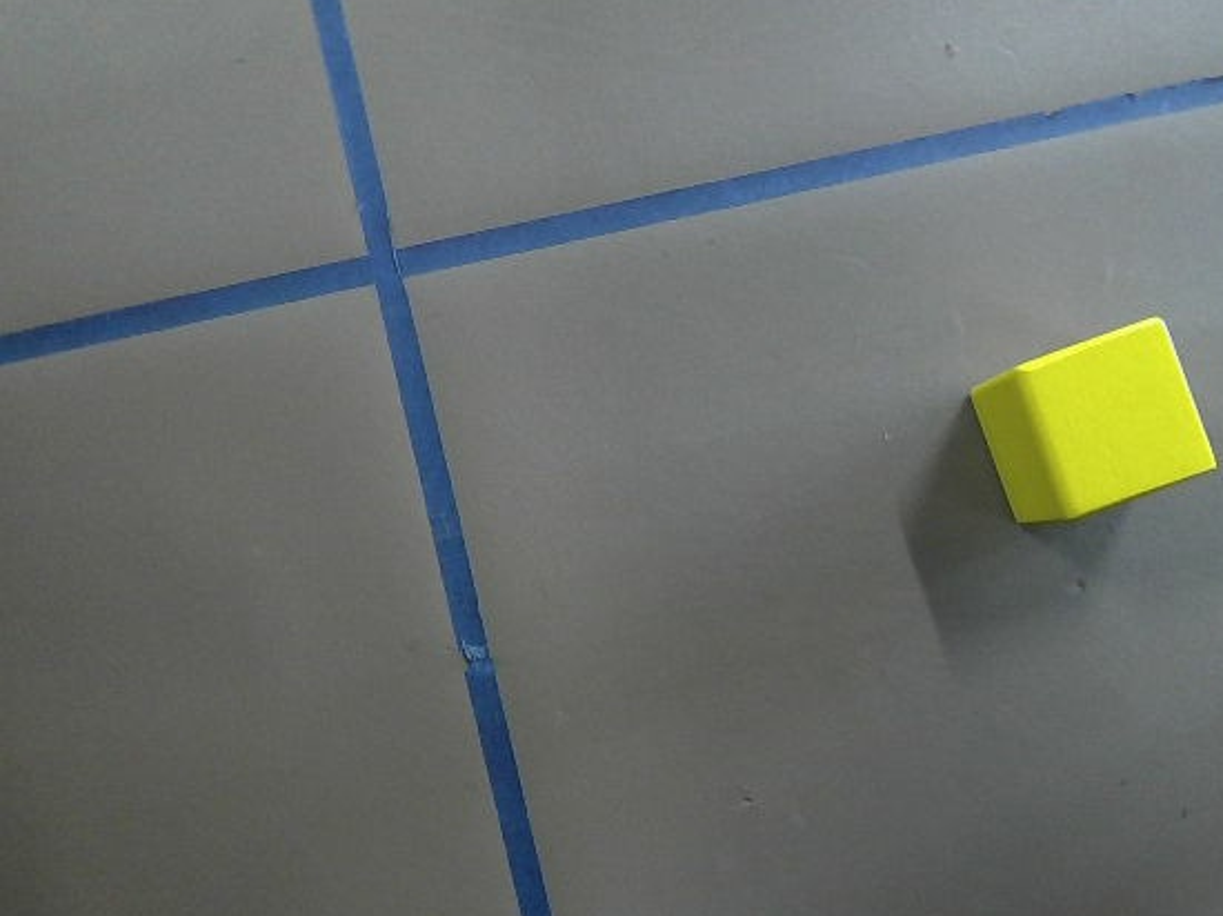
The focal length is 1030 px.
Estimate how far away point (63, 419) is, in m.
0.34
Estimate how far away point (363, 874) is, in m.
0.34
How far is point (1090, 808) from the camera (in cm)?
35.4
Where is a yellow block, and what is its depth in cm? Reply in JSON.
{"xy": [1097, 423], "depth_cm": 30.8}
